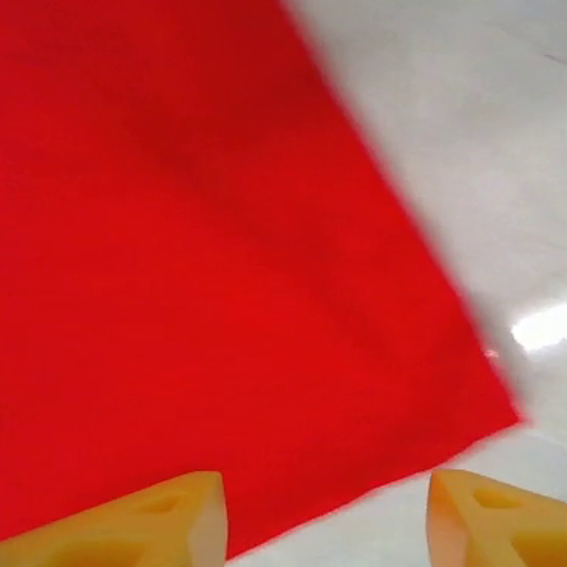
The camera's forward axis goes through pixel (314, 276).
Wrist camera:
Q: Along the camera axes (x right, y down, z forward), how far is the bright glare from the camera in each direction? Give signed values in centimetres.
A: (6.2, 1.4, 16.3)
